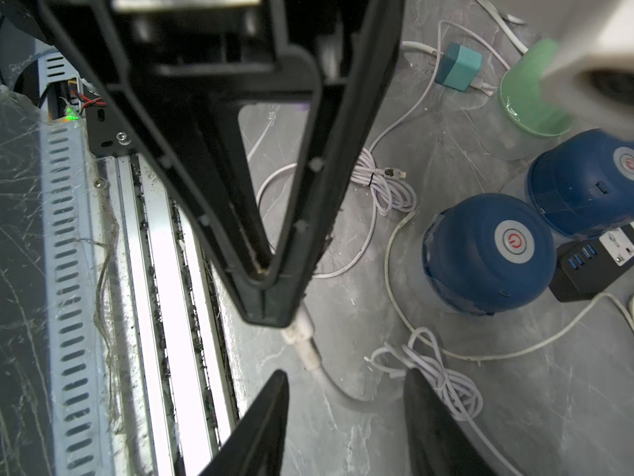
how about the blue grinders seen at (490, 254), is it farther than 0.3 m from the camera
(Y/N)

N

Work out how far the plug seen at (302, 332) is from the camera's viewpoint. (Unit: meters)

0.085 m

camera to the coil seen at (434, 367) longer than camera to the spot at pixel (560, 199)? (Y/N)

Y

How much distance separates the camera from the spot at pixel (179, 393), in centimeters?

24.8 cm

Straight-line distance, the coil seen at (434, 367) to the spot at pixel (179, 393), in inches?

9.4 in

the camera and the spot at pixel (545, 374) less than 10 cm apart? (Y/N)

N

